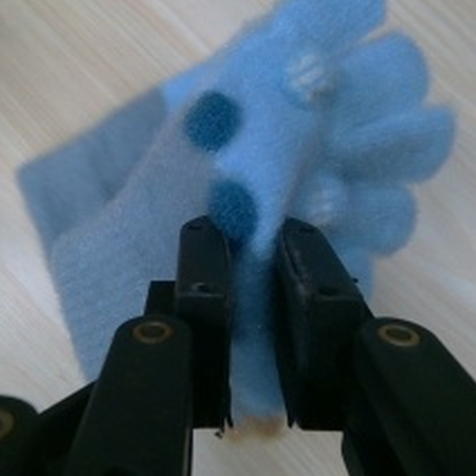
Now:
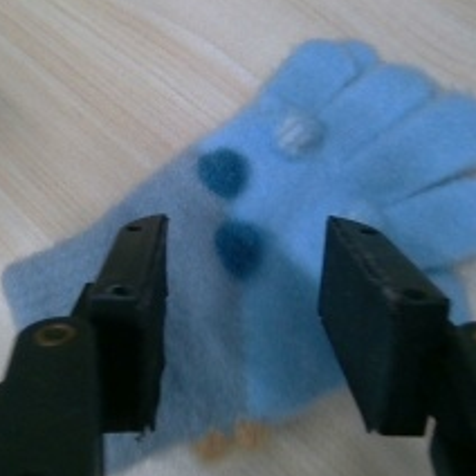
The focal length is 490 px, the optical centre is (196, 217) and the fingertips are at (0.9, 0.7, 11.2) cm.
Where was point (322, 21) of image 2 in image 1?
[255, 1]
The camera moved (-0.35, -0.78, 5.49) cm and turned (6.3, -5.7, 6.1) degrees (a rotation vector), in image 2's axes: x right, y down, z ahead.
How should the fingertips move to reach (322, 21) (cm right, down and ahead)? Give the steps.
Match in image 1: (255, 1)
Lens distortion: small
With the camera's turn undone = (255, 1) rotated by (-6.3, 5.7, -6.1) degrees = (282, 53)
Parallax in x = 282 - 322 = -40 px
Pixels from centre = 282 - 196 = 86 px
Depth = (focal length · move right - pixels from centre · move ahead) / parallax = (490 · (-0.35) - 86 · 5.49) / (-40) = (-171.5 - 472.14) / (-40) = -643.64 / (-40) = 16.1 cm
Right of the camera = (x - centre x) · depth / focal length = (322 - 196) · 16.1 / 490 = 4.1 cm
Down from the camera = (y - centre y) · depth / focal length = (21 - 217) · 16.1 / 490 = -6.4 cm
From the fingertips = (right, down, depth) - fingertips = (4.1, -6.4, 16.1) - (0.9, 0.7, 11.2) = (3.2, -7.1, 4.9) cm
Is that point where the fingertips would close? no
